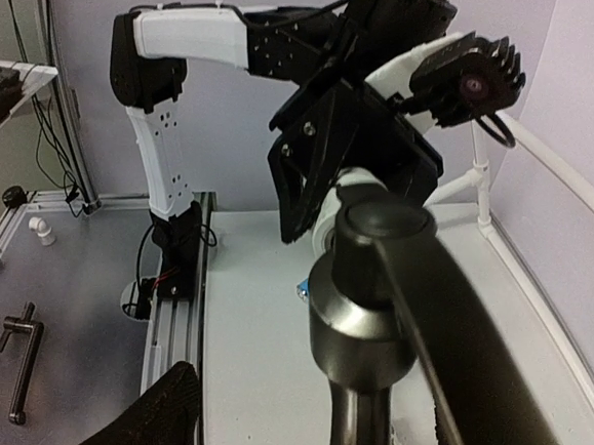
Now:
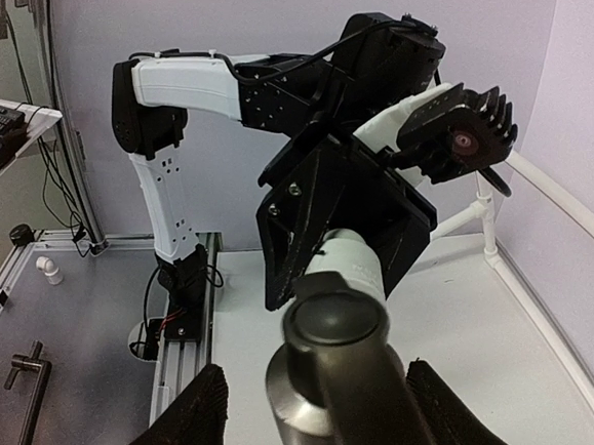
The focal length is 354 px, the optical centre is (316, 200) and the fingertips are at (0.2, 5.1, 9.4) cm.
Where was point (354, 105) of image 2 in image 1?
[363, 56]
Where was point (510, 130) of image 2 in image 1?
[519, 77]
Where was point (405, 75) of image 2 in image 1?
[417, 31]
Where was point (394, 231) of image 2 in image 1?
[404, 173]
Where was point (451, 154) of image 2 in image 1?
[462, 98]
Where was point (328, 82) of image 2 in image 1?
[340, 32]
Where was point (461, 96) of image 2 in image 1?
[474, 42]
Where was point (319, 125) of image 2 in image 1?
[333, 70]
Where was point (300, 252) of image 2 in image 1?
[316, 185]
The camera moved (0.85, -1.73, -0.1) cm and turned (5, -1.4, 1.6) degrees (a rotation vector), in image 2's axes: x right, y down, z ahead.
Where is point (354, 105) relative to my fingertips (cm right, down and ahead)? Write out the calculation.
Match in image 1: (363, 56)
Lens distortion: too large to triangulate
Depth by eye: about 24.6 cm
Right of the camera: about 2.7 cm
Down from the camera: about -6.9 cm
From the fingertips = (right, down, depth) - fingertips = (2.7, -6.9, 24.6) - (0.2, 5.1, 9.4) = (2.5, -12.0, 15.2) cm
Is that point where the fingertips would close? no
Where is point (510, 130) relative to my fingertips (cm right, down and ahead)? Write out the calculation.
Match in image 1: (519, 77)
Lens distortion: too large to triangulate
Depth by eye: about 13.7 cm
Right of the camera: about 8.5 cm
Down from the camera: about -3.1 cm
From the fingertips = (right, down, depth) - fingertips = (8.5, -3.1, 13.7) - (0.2, 5.1, 9.4) = (8.3, -8.2, 4.3) cm
Is that point where the fingertips would close? no
